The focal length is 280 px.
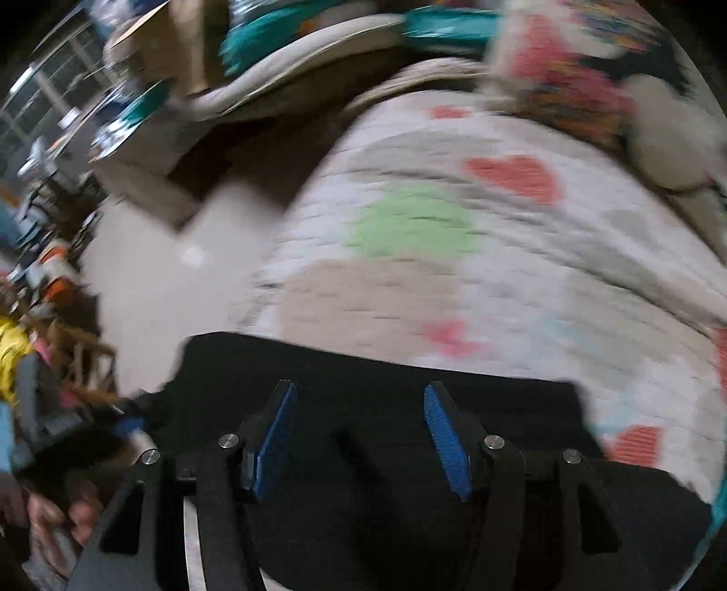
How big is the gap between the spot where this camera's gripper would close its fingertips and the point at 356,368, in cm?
6.0

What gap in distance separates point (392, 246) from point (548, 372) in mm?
154

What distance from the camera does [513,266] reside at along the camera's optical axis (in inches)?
7.39

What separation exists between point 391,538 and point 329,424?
86mm

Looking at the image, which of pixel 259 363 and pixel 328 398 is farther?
pixel 259 363

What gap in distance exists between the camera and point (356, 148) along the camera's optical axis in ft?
0.940

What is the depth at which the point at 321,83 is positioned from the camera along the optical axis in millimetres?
316

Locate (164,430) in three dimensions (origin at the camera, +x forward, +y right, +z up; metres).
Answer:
(0.192, -0.179, -0.108)

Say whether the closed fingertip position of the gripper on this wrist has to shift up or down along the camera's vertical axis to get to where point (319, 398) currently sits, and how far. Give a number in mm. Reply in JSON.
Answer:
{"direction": "down", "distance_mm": 22}

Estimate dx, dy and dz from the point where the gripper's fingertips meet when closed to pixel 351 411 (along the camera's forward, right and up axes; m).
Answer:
(0.046, -0.006, -0.028)

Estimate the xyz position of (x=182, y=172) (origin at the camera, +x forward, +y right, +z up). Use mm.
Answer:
(800, -671, 531)

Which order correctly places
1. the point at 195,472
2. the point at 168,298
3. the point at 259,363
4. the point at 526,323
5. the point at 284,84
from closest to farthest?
the point at 195,472, the point at 526,323, the point at 259,363, the point at 284,84, the point at 168,298

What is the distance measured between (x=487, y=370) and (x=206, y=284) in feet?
2.737

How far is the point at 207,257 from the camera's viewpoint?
814 mm

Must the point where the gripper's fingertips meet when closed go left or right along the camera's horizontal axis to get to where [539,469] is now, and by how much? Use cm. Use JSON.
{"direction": "right", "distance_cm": 5.3}

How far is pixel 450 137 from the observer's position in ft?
0.794

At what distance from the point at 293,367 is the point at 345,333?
1.82 inches

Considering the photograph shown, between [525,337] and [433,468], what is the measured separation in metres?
0.109

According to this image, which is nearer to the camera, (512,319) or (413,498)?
(413,498)

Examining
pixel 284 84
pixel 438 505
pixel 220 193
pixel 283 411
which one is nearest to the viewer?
pixel 283 411

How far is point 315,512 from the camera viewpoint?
0.458ft

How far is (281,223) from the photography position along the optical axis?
0.761 meters

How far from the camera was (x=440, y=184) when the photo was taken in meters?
0.223

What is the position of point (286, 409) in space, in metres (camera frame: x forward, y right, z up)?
(0.098, -0.028, -0.036)

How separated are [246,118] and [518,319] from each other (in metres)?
0.573

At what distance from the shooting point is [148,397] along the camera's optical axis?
0.682ft
